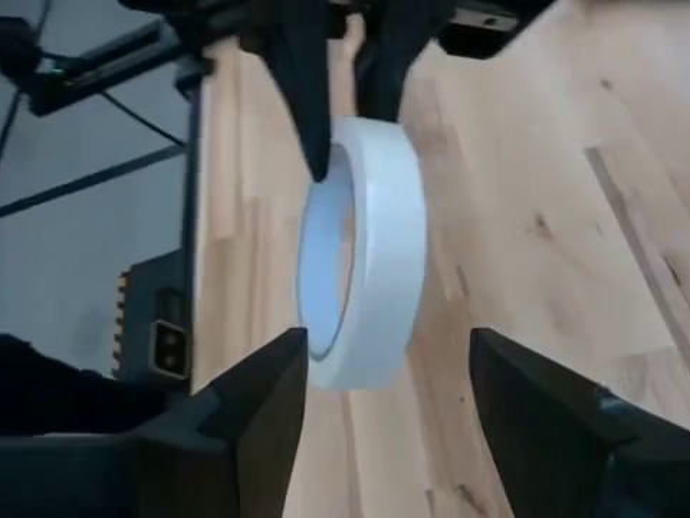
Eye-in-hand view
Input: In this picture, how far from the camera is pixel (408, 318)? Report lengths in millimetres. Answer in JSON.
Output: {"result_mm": 140}
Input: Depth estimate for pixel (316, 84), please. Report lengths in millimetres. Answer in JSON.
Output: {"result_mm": 175}
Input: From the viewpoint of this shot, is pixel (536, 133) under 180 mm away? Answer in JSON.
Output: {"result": false}
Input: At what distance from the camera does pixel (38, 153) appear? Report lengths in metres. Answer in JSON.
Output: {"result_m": 2.214}
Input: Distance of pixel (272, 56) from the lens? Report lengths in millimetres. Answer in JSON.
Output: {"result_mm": 195}
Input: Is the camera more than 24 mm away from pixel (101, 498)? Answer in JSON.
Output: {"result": true}
